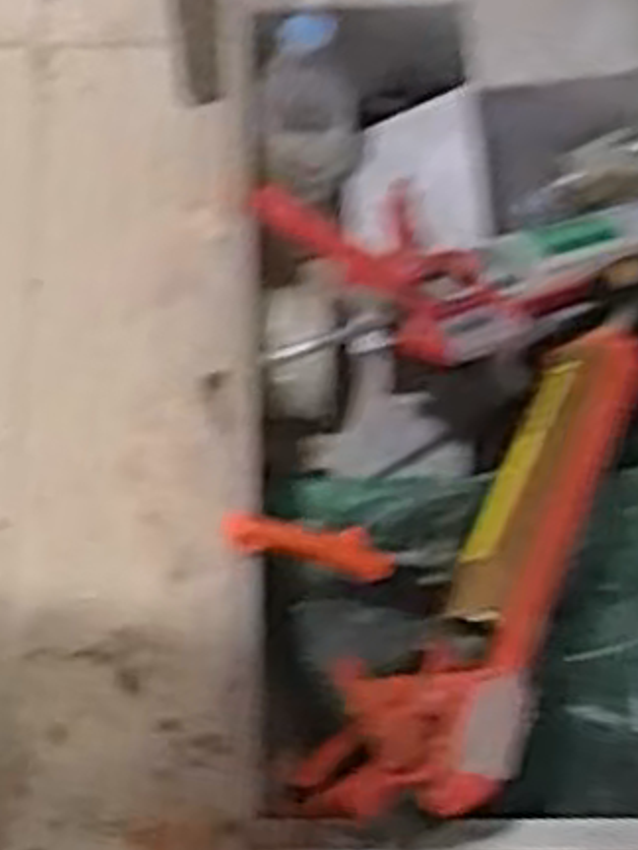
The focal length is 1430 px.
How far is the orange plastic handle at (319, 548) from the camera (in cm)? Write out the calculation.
Edge pixels: (224, 521), (396, 564)
Real size ≈ 10.4 cm
Apparent size = √((396 - 224)² + (564 - 521)²) = 177 px
Distance = focal length × real size / apparent size = 1430 × 10.4 / 177 = 84.0 cm
